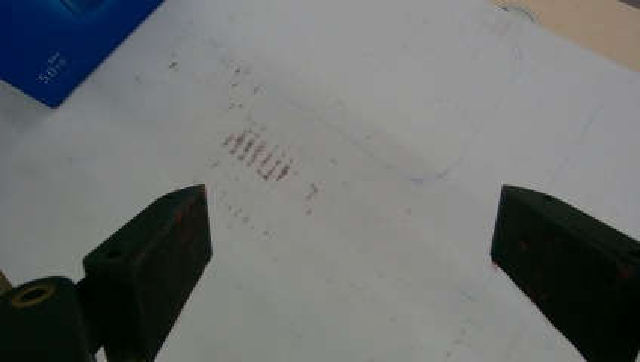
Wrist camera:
Pick the farther one: the spot at pixel (550,230) or the spot at pixel (329,252). Tell me briefly.
I'd go with the spot at pixel (329,252).
Checking: how far is the spot at pixel (113,181) from my camera right now? Tell me briefly.
The spot at pixel (113,181) sits about 30.2 centimetres away.
How much extra depth does the spot at pixel (23,104) have over the spot at pixel (409,248)? Tell me briefly.
The gap is 7.6 centimetres.
How far away does the spot at pixel (574,263) sit from the point where this was shot? Tell me briefly.
Estimated at 6.9 centimetres.
So how far away from us is the spot at pixel (50,130) in this picture? Tell me briefly.
Roughly 32.4 centimetres from the viewpoint.
distance from the spot at pixel (329,252) to the spot at pixel (113,181)? Tell me briefly.
21.0 centimetres
